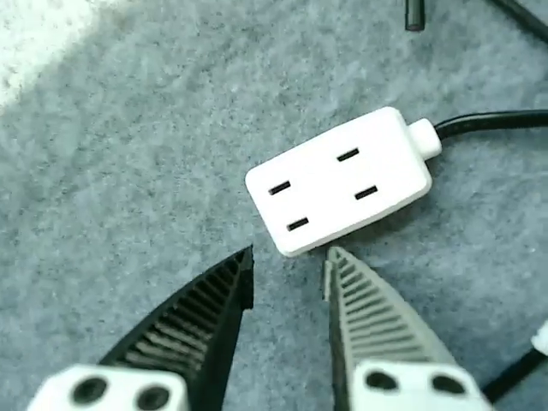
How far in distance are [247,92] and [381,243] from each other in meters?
0.067

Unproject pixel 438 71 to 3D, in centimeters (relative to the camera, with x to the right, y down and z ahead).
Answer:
(4.9, -4.0, 11.6)

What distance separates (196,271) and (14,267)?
8.0 cm

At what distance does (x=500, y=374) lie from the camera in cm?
12.9

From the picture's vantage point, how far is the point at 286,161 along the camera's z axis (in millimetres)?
110

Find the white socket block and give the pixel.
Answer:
(338, 193)

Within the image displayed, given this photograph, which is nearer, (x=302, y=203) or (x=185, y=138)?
(x=302, y=203)

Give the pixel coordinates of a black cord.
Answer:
(488, 124)

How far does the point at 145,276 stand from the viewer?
14.8 centimetres

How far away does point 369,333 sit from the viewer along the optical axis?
90 mm

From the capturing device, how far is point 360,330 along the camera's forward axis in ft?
0.299

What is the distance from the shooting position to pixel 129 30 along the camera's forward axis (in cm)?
13.2

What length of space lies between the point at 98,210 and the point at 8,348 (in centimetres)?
8.1

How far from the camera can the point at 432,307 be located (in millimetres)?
129

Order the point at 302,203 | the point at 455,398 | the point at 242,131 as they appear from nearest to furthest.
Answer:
the point at 455,398 < the point at 302,203 < the point at 242,131

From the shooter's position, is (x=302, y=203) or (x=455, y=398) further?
(x=302, y=203)

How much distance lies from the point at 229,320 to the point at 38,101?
110mm

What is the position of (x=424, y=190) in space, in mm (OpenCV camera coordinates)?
(41, -4, 106)

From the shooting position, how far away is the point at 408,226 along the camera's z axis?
12.5cm
